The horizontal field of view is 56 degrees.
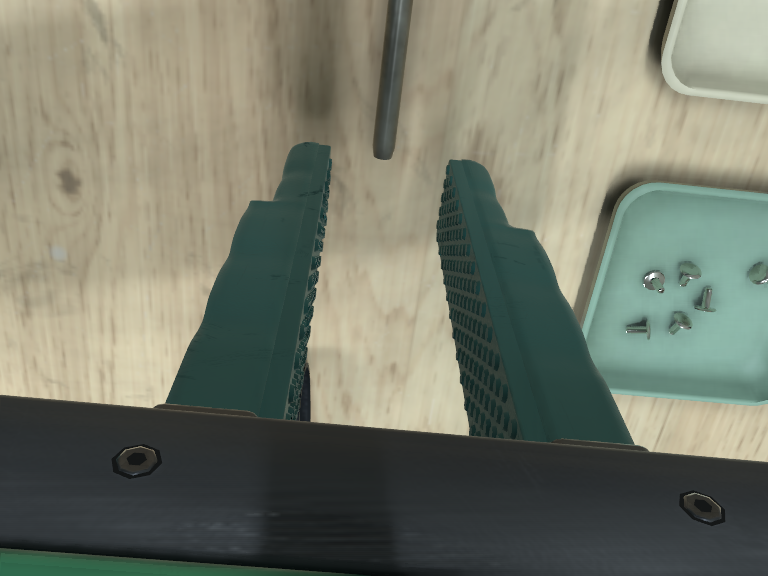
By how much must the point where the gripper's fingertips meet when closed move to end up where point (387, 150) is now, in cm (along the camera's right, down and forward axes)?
(0.1, -1.9, 4.0)

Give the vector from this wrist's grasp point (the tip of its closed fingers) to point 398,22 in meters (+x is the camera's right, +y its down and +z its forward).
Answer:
(0.004, -0.056, 0.020)

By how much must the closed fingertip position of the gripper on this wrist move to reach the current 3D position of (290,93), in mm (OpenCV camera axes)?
(-32, -39, 38)

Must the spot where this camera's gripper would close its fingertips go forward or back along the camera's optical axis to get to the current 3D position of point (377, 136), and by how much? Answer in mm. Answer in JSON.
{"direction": "forward", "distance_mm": 39}

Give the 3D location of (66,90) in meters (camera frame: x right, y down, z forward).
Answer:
(-0.108, -0.067, 0.244)

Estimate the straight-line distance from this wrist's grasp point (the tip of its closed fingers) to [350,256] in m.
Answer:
0.07

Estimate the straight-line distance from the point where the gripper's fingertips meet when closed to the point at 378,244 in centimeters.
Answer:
6.7

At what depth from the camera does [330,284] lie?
0.923ft

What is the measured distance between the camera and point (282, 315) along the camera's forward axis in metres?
0.12

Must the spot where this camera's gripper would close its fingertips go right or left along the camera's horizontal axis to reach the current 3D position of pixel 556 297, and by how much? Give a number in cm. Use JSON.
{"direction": "right", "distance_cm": 3.2}

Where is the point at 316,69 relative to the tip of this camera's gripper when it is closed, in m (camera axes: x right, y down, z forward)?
(-0.023, -0.046, 0.034)

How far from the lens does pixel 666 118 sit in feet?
0.82

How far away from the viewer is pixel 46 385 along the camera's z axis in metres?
0.30

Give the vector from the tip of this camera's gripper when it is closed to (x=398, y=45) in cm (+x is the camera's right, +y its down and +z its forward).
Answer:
(0.4, -5.0, 2.3)

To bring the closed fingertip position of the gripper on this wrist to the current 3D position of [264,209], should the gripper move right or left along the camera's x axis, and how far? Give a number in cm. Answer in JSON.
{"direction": "left", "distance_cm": 2.6}

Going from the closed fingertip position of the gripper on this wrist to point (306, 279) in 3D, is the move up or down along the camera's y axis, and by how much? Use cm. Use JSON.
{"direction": "down", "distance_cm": 2.6}

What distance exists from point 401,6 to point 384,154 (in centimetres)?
4.8

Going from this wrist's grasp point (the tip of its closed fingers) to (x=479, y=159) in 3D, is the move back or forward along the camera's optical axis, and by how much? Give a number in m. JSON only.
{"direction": "forward", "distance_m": 0.050}
